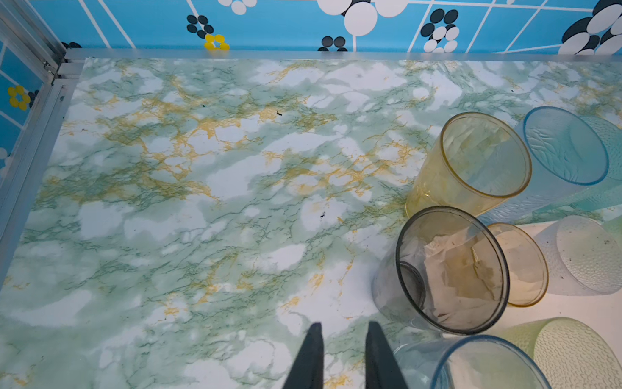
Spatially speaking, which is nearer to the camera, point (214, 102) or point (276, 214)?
point (276, 214)

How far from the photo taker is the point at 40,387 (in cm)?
29.2

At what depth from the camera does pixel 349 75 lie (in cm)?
44.5

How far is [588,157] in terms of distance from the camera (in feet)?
0.824

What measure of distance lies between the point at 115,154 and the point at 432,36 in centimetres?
52.1

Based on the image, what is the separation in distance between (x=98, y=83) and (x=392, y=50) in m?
0.461

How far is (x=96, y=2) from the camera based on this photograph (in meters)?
0.411

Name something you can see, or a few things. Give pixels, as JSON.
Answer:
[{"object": "grey glass", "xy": [451, 271]}]

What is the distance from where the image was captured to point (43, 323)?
311 mm

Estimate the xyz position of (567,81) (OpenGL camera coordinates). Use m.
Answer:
(0.471, 0.193, -0.459)

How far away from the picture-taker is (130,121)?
399 mm

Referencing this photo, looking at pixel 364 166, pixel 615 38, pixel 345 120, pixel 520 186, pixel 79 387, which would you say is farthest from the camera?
pixel 615 38

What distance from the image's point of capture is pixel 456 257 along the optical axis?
9.81 inches

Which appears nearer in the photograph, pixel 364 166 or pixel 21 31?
pixel 364 166

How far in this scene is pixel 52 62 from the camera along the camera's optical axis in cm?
45.3

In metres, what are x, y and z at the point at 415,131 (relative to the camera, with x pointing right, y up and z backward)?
(0.159, 0.089, -0.407)

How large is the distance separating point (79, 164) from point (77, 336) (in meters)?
0.182

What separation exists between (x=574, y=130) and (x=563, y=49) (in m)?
0.423
